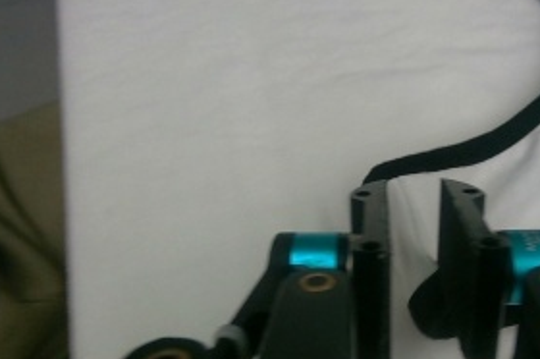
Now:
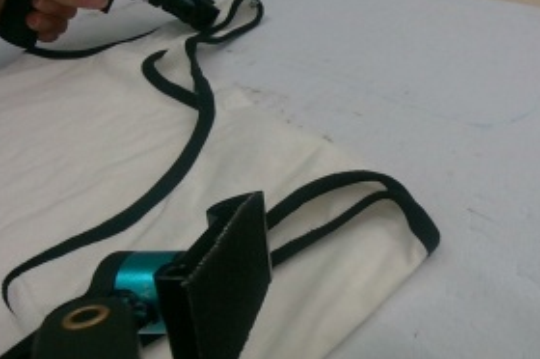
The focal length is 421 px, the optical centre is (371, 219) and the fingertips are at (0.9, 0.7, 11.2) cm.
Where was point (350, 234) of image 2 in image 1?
out of view
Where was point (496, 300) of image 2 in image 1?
out of view
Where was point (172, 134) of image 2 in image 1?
[525, 40]
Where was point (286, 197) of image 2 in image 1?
out of view
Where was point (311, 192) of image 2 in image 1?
out of view
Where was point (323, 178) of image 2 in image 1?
out of view
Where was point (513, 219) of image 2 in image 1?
out of view
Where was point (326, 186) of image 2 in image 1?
out of view
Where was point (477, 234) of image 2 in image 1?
out of view
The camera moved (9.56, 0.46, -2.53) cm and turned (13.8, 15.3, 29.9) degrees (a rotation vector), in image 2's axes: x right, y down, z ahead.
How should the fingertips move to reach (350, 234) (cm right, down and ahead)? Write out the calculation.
In image 1: out of view, so can't triangulate
Estimated depth ≈ 18.6 cm
Right of the camera = (x - centre x) * depth / focal length = (350 - 371) * 18.6 / 421 = -0.9 cm
Down from the camera = (y - centre y) * depth / focal length = (234 - 219) * 18.6 / 421 = 0.7 cm
Offset = (right, down, depth) - fingertips = (-0.9, 0.7, 18.6) - (0.9, 0.7, 11.2) = (-1.8, 0.0, 7.4) cm
If I closed now, would that point be between the fingertips? no
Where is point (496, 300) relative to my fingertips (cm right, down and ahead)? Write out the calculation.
In image 1: out of view, so can't triangulate
Estimated depth ≈ 16.2 cm
Right of the camera = (x - centre x) * depth / focal length = (496 - 371) * 16.2 / 421 = 4.8 cm
Down from the camera = (y - centre y) * depth / focal length = (300 - 219) * 16.2 / 421 = 3.1 cm
Offset = (right, down, depth) - fingertips = (4.8, 3.1, 16.2) - (0.9, 0.7, 11.2) = (3.9, 2.4, 5.0) cm
If I closed now, would that point be between the fingertips? no
